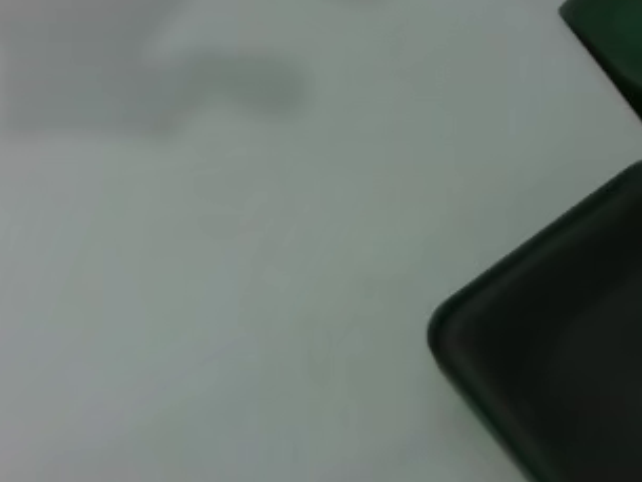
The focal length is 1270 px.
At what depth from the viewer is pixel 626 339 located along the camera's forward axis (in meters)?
0.212

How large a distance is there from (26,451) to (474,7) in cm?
12.5

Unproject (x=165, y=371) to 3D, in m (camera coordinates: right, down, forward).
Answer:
(-0.029, 0.025, 0.240)

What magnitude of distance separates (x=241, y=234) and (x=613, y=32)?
98 millimetres

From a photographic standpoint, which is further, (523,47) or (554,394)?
(523,47)

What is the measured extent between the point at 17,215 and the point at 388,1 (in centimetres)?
8.9

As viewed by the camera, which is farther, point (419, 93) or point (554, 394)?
point (419, 93)

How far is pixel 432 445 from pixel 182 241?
0.069 metres

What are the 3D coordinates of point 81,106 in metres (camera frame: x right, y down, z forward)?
(-0.051, -0.029, 0.278)

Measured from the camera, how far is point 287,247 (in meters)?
0.246

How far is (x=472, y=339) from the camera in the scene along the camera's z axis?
21.8 cm

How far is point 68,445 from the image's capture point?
23.8cm

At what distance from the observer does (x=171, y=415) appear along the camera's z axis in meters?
0.235

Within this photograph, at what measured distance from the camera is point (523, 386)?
212 mm

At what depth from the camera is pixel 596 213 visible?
0.223m

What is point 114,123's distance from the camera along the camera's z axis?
273 mm

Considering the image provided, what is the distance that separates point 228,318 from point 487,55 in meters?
0.074

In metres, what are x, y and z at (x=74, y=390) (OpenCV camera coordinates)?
(-0.047, 0.028, 0.244)

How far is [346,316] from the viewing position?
235 millimetres
